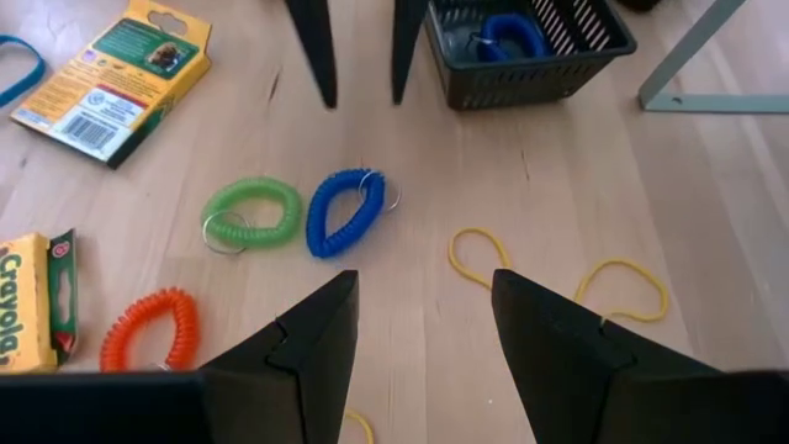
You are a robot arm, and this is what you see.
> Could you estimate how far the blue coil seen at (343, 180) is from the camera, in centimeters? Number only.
23.2
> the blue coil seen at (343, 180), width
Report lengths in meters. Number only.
0.036
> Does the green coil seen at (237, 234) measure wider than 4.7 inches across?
no
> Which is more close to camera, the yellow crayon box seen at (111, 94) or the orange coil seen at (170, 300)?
orange coil
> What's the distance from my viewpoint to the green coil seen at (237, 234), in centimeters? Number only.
21.7
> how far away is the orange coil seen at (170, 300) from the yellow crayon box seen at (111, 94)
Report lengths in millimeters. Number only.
142
